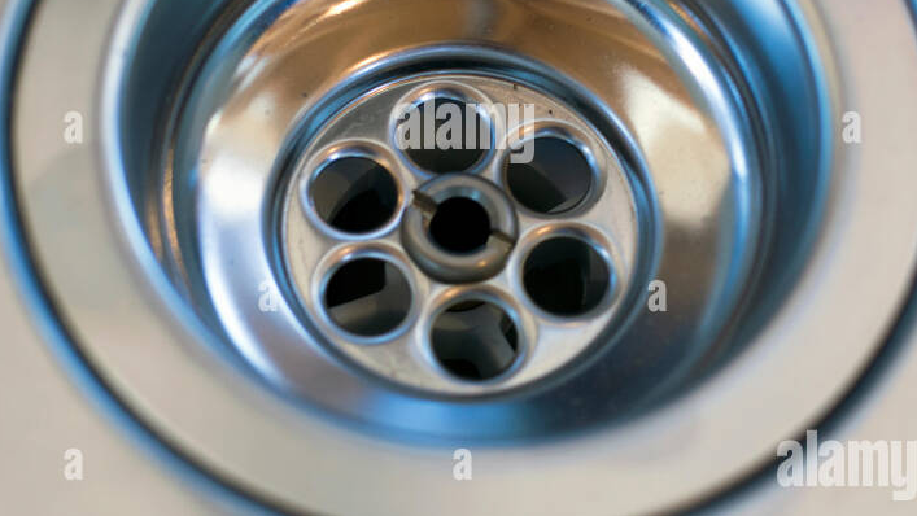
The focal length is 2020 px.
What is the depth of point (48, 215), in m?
0.23
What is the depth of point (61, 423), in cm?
22.1
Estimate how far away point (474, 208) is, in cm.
26.9
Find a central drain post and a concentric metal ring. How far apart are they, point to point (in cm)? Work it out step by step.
Central drain post: pixel (459, 228), depth ≈ 26.8 cm
Concentric metal ring: pixel (741, 16), depth ≈ 25.4 cm
Difference in the image plane ≈ 4.5 cm
Depth difference = 26.8 - 25.4 = 1.4 cm
Straight-line distance = sqrt(difference in the image plane^2 + depth difference^2) = sqrt(4.5^2 + 1.4^2) = 4.7 cm
